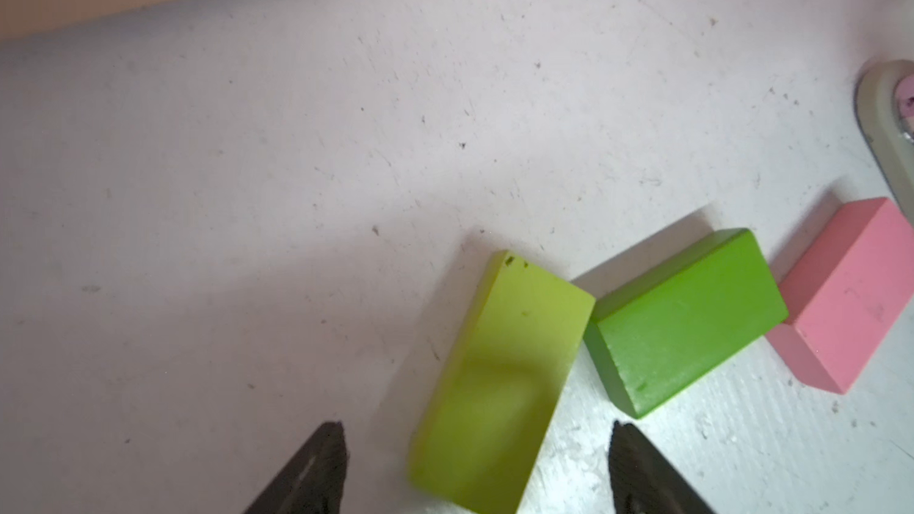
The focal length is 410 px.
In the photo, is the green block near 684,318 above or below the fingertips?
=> above
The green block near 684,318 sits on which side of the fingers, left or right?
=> right
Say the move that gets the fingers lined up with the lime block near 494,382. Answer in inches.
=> 0.2in to the right, 0.2in up
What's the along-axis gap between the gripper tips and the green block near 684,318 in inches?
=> 1.2in
